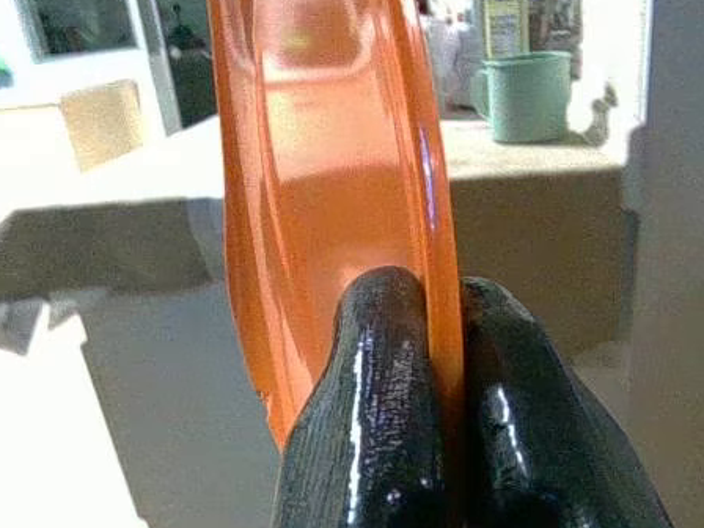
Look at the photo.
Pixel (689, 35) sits 44.5 centimeters from the camera.
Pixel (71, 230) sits 59.4 centimeters from the camera.
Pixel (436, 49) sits 79.5 centimeters from the camera.
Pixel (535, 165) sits 52.9 centimeters from the camera.
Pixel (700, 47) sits 44.7 centimeters from the camera.
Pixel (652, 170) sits 49.2 centimeters from the camera.
